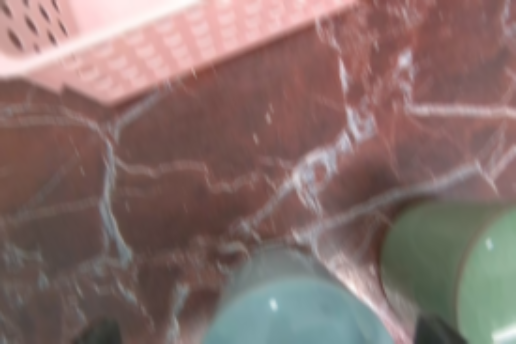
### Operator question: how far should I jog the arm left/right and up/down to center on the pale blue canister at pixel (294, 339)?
Right 0.4 inches, down 0.4 inches.

